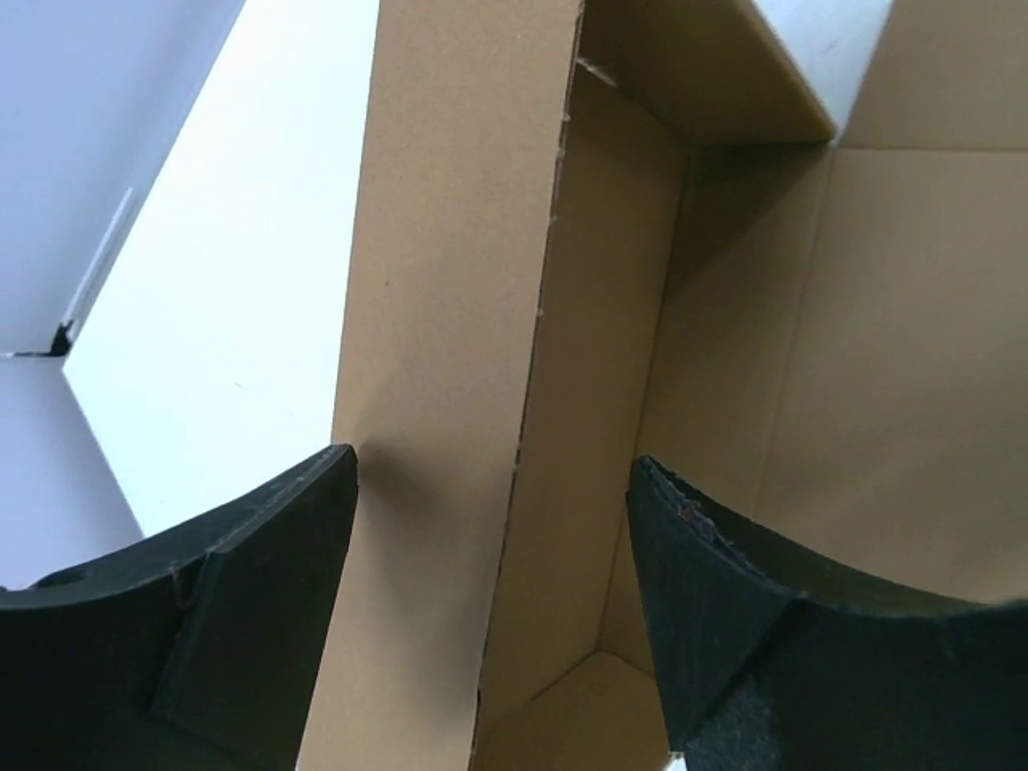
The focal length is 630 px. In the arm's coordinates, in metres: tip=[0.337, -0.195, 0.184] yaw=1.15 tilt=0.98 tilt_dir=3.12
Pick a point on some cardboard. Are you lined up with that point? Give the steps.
Cardboard: at (595, 285)
Where the gripper would land, going straight down: (489, 465)
Error right in the image ≈ -0.019 m, ignoring height (the point only appears right of the landing spot because of the viewpoint)
Error up in the image ≈ 0.059 m
Image right, in the arm's axes = (cos(yaw), sin(yaw)) = (cos(1.15), sin(1.15)) = (0.408, 0.913)
Image up, in the arm's axes = (-sin(yaw), cos(yaw)) = (-0.913, 0.408)
Move = error right * image right + error up * image up = -0.019 * (0.408, 0.913) + 0.059 * (-0.913, 0.408) = (-0.062, 0.007) m
Goal = tip + move = (0.337, -0.195) + (-0.062, 0.007) = (0.275, -0.188) m
Length of the move = sqrt((-0.062)^2 + 0.007^2) = 0.062 m
Lined up (within 0.02 m)? 0.062 >= 0.02, so no
